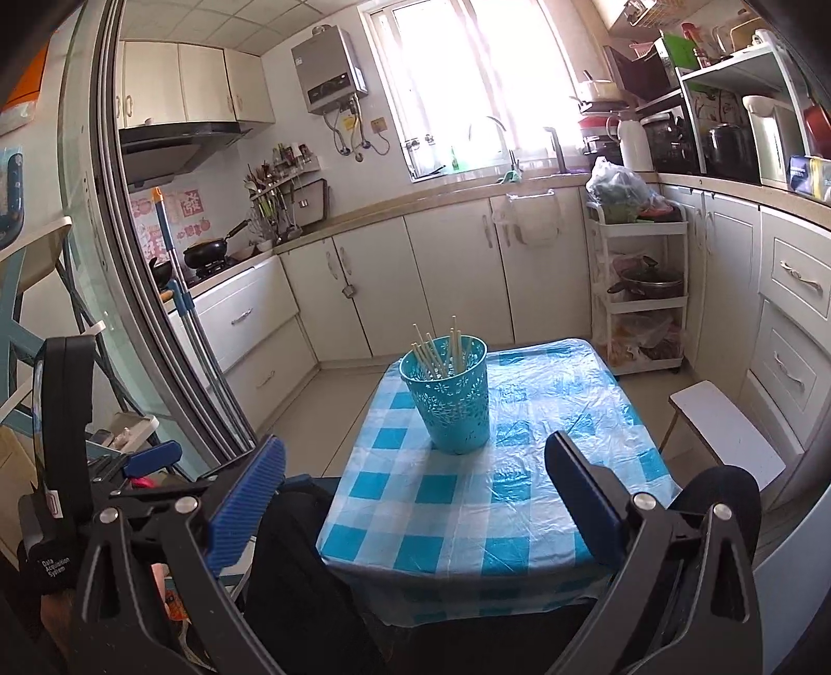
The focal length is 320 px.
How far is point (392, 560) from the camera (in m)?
0.35
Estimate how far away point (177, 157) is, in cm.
114.3
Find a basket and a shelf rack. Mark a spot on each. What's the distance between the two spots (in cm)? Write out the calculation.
Basket: pixel (451, 406), depth ≈ 44.7 cm
Shelf rack: pixel (601, 230), depth ≈ 88.3 cm
Gap across the image ≈ 74.2 cm
Depth gap = 88.3 − 44.7 = 43.6 cm
Total distance = √(gap across the image² + depth gap²) = √(74.2² + 43.6²) = 86.1 cm
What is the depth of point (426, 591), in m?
0.34
